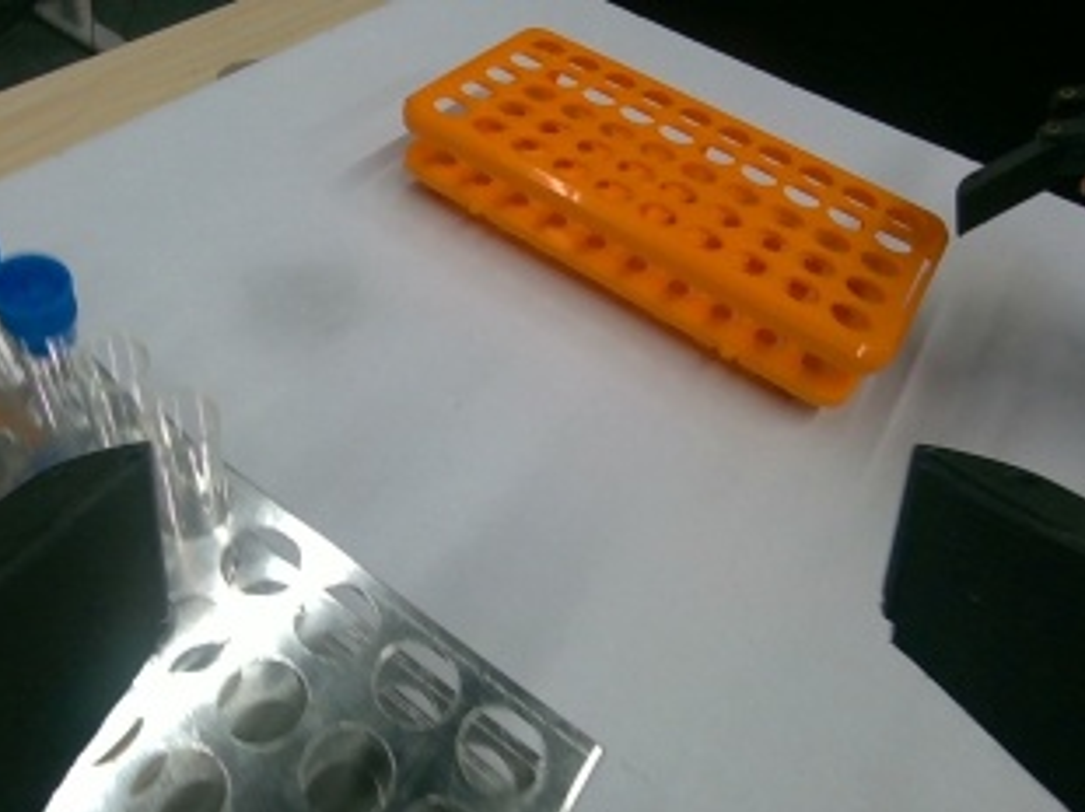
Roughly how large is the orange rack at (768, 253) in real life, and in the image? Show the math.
Real span: about 23.9 cm
Edges: (429, 87), (908, 327)
Span in pixels = sqrt((908 - 429)^2 + (327 - 87)^2) = 536 px
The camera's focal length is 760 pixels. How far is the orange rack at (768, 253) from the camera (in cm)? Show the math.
Distance from the camera = focal length * real span / span in pixels = 760 * 23.9 / 536 = 33.9 cm
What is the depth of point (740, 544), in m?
0.29
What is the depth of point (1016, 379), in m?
0.37
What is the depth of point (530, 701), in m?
0.17
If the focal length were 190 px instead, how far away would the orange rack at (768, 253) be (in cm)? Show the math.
Distance from the camera = focal length * real span / span in pixels = 190 * 23.9 / 536 = 8.5 cm
